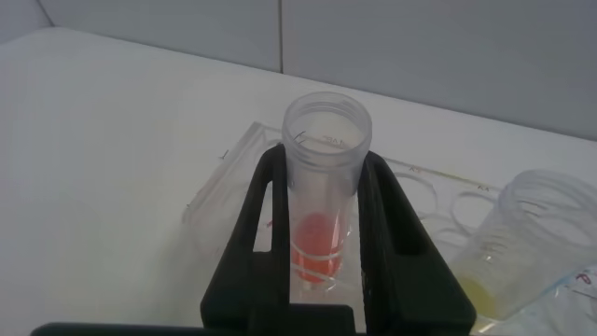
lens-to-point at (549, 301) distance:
18.4cm
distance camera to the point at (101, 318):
17.9cm
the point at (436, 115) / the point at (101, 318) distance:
33.6cm
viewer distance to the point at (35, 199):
23.9cm
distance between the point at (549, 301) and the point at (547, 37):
21.3cm
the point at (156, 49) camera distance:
41.6cm
